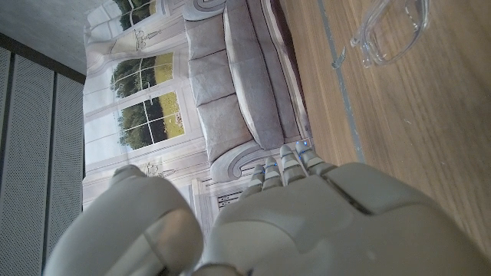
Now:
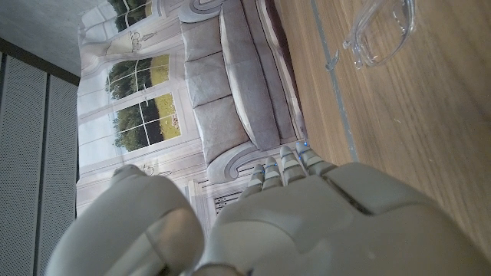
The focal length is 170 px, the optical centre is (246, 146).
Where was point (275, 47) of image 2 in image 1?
[279, 45]
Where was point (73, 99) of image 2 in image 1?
[79, 98]
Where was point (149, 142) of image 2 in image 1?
[153, 141]
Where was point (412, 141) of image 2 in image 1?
[423, 143]
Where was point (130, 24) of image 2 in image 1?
[134, 22]
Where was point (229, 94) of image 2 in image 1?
[233, 93]
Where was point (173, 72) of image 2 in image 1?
[176, 70]
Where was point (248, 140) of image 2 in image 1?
[251, 139]
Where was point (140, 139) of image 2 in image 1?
[144, 137]
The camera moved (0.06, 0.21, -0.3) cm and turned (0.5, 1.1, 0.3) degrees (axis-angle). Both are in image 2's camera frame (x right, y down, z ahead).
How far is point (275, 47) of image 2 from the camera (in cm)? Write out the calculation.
Match in image 1: (279, 45)
Lens distortion: small, but non-square pixels can throw off triangulation
Estimated depth ≈ 60.4 cm
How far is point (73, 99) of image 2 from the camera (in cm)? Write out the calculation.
Match in image 1: (79, 98)
Lens distortion: small
Without the rotation = (79, 98) rotated by (-0.5, -1.1, -0.3) degrees = (73, 100)
Disparity in y = 100 - 99 = 1 px, too small to triangulate
Estimated depth ≈ 127.2 cm
